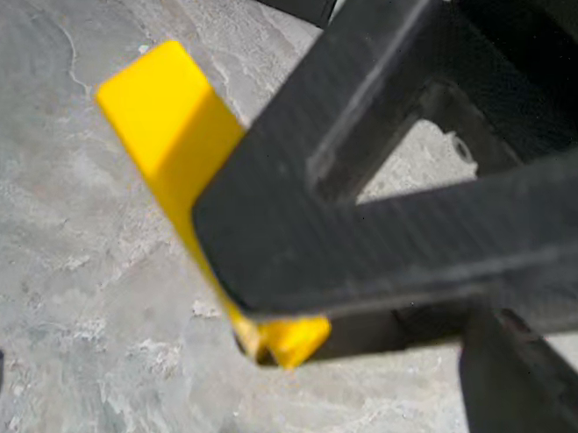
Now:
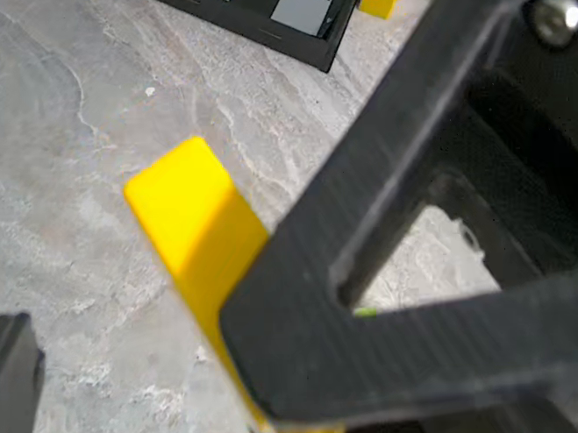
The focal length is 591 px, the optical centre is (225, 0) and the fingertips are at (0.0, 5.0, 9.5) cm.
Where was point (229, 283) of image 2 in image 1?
[202, 180]
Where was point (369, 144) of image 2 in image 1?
[350, 35]
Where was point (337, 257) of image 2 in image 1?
[315, 149]
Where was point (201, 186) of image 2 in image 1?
[177, 90]
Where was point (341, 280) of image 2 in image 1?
[321, 174]
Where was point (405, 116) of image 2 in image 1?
[389, 5]
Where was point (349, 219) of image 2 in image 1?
[328, 111]
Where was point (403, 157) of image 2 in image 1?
[386, 47]
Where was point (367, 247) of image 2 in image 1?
[350, 145]
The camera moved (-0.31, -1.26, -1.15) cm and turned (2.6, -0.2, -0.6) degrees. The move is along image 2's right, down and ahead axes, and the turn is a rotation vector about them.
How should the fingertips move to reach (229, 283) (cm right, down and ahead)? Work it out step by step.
In image 1: (202, 180)
Lens distortion: small, but non-square pixels can throw off triangulation
Depth ≈ 8.9 cm
Right of the camera ≈ 0.1 cm
Down from the camera ≈ 4.0 cm
From the fingertips = (right, down, depth) - fingertips = (0.1, 4.0, 8.9) - (0.0, 5.0, 9.5) = (0.1, -1.0, -0.6) cm
Between the fingers? maybe
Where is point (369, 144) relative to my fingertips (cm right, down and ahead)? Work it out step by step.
In image 1: (350, 35)
Lens distortion: small, but non-square pixels can throw off triangulation
Depth ≈ 8.8 cm
Right of the camera = (x - centre x) · depth / focal length = (369 - 225) · 8.8 / 591 = 2.1 cm
Down from the camera = (y - centre y) · depth / focal length = (144 - 0) · 8.8 / 591 = 2.1 cm
From the fingertips = (right, down, depth) - fingertips = (2.1, 2.1, 8.8) - (0.0, 5.0, 9.5) = (2.1, -2.9, -0.7) cm
Between the fingers? no
